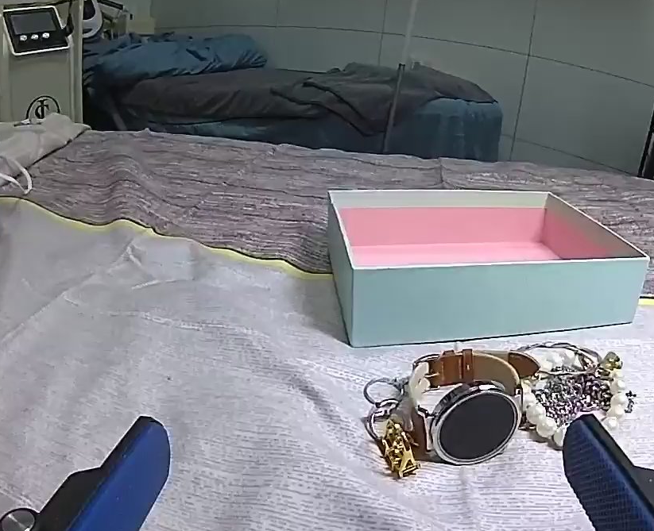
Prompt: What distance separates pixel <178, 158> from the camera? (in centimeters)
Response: 60.6 cm

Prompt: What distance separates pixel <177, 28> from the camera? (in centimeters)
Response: 250.0 cm

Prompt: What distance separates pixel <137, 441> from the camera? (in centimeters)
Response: 9.0 cm

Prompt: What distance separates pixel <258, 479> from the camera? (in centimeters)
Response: 17.5 cm

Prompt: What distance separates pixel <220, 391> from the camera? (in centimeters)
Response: 22.2 cm

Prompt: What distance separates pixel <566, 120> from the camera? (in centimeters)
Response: 141.7 cm

